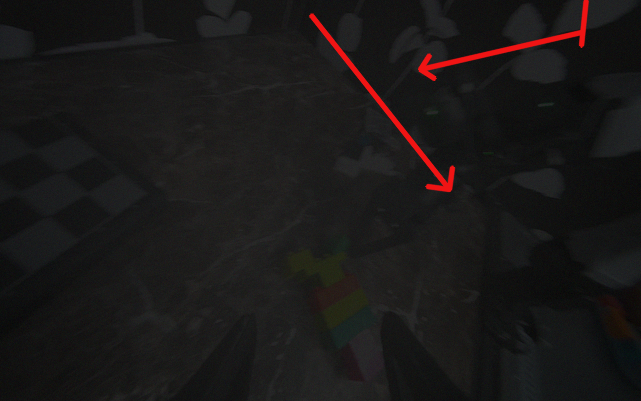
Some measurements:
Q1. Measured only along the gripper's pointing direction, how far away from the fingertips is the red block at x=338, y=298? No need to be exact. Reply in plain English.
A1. 0.12 m along the approach axis.

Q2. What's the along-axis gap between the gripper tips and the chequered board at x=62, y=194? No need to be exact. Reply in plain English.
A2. 0.12 m from the fingertips.

